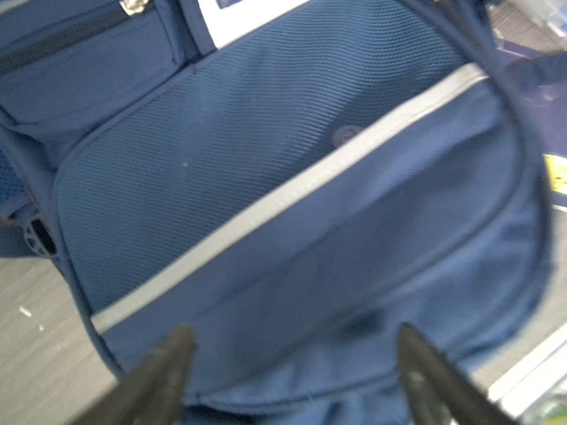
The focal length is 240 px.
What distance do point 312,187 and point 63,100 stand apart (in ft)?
0.492

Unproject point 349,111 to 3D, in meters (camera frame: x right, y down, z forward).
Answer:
(0.035, -0.050, 0.124)

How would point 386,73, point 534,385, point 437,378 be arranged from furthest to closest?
point 534,385 → point 386,73 → point 437,378

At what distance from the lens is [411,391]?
0.083 metres

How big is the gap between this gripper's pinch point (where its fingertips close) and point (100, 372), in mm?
222

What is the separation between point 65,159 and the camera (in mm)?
145

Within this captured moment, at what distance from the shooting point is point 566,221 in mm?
234

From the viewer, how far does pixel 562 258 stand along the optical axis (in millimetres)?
237

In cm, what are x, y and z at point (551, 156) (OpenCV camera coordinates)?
(26.6, -5.2, 22.6)

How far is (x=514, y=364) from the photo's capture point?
245 mm

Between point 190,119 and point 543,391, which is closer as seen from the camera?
point 190,119

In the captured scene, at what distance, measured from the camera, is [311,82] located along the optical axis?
0.128m

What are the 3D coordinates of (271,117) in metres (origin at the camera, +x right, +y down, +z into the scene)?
(-0.006, -0.050, 0.132)

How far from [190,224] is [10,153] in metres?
0.111

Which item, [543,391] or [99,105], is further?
[543,391]

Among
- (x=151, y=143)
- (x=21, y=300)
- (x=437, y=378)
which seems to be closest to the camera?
(x=437, y=378)

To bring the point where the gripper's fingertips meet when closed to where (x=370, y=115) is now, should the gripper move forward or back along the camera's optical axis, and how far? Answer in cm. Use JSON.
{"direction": "forward", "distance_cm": 2.5}

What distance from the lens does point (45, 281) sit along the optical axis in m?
0.209

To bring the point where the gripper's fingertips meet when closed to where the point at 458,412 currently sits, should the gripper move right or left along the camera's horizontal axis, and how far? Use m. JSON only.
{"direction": "right", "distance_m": 0.043}

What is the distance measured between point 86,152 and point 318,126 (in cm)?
13.8

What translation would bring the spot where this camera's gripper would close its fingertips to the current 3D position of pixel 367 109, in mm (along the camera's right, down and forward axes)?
(42, -98, 26)

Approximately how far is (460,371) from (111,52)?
20.6 centimetres

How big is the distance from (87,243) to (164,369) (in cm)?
11.2

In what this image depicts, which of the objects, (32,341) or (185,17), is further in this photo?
(32,341)

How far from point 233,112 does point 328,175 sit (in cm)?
6.5

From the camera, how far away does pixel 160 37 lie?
133 millimetres

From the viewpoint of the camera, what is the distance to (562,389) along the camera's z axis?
0.249 meters
